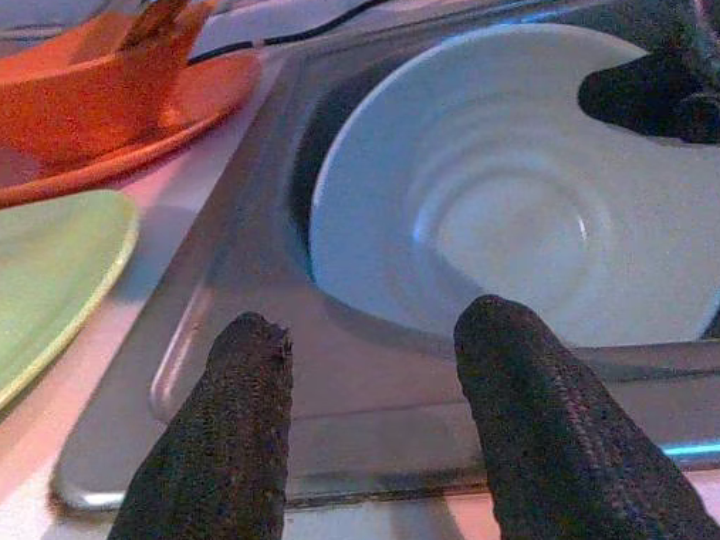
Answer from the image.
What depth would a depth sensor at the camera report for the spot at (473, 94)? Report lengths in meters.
About 0.233 meters
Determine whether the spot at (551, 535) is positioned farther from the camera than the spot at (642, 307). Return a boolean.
False
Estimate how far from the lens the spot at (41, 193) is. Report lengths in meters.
About 0.301 meters
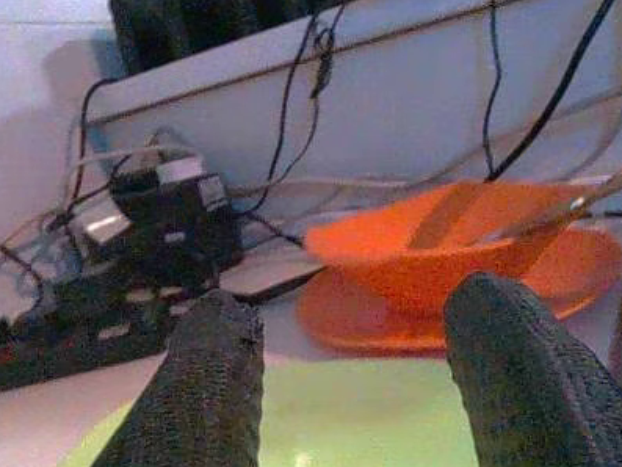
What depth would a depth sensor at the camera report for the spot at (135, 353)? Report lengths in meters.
About 0.492 meters
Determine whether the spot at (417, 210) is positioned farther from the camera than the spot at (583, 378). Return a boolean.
True
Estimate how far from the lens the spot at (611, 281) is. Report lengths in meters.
About 0.399 meters
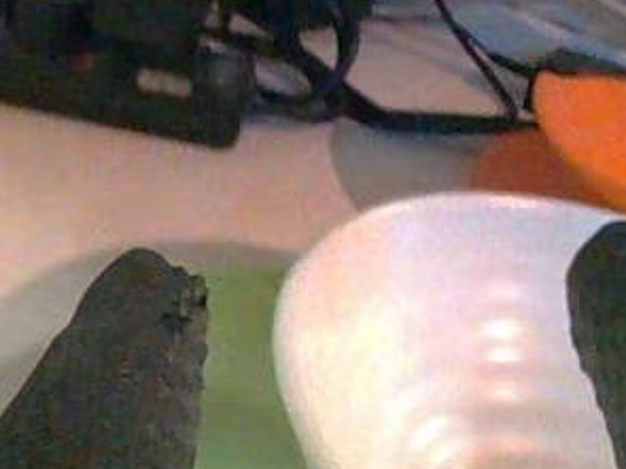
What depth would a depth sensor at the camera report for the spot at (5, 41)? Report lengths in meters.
About 0.395 meters
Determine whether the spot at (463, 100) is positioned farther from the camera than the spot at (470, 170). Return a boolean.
True
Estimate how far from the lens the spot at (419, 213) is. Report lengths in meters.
About 0.212 meters
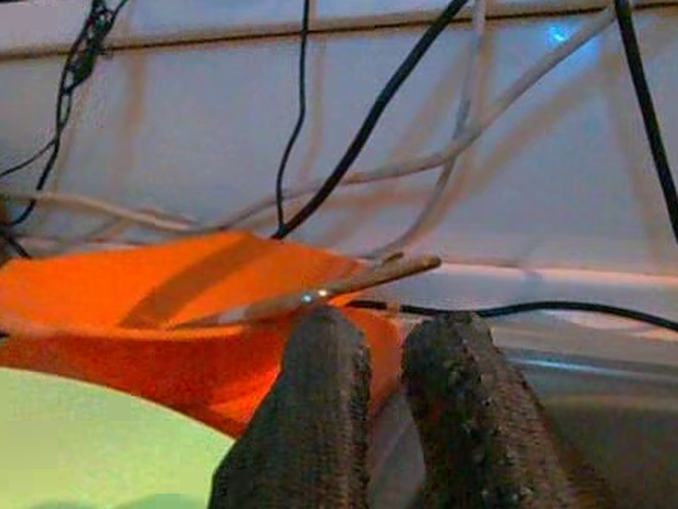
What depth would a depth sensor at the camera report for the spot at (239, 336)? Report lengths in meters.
About 0.249 meters
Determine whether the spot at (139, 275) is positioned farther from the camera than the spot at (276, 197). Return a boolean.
False
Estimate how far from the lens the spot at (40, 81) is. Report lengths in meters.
About 0.519 meters
